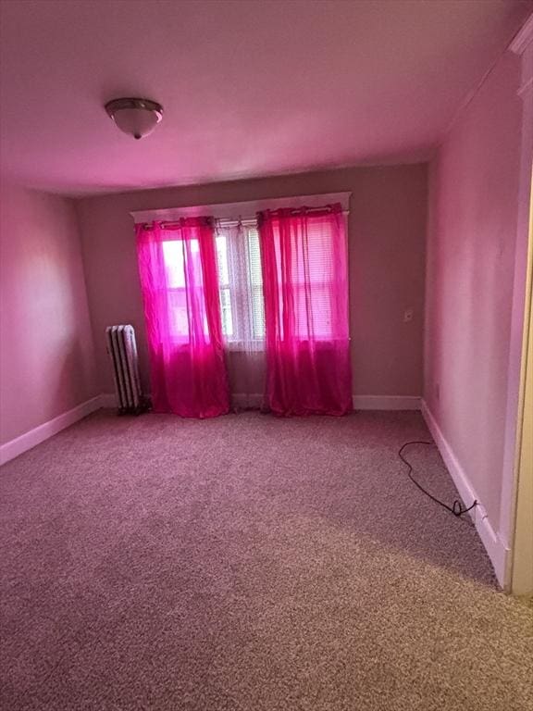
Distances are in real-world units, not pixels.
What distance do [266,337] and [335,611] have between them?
8.59 ft

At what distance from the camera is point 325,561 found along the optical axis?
1.97 metres

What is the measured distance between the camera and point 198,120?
2.27m

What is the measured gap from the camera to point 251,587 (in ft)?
6.03

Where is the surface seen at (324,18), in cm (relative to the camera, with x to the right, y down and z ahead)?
(20, -119, 140)

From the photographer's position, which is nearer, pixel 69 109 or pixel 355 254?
pixel 69 109

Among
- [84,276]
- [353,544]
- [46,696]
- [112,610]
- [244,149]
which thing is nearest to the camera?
[46,696]

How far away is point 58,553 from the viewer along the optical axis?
2.15 m

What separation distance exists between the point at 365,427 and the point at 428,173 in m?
2.30

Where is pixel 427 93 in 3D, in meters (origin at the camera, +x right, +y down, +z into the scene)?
(0.84, -1.36, 2.06)

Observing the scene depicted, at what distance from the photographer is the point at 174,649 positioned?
155cm

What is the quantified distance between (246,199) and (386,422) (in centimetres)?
251

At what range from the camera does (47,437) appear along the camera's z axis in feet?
12.3

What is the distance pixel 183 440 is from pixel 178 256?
1815mm

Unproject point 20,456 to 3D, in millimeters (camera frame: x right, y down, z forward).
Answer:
(-2093, 863, 3389)

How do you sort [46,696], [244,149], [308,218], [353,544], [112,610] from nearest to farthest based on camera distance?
[46,696] < [112,610] < [353,544] < [244,149] < [308,218]

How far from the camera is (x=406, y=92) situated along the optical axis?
203 cm

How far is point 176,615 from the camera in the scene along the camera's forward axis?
1707 millimetres

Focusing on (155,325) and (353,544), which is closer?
(353,544)

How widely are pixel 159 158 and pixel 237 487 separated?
244 centimetres

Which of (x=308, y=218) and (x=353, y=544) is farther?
(x=308, y=218)

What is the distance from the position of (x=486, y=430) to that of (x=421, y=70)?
1.74m

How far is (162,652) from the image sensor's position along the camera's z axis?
154 centimetres
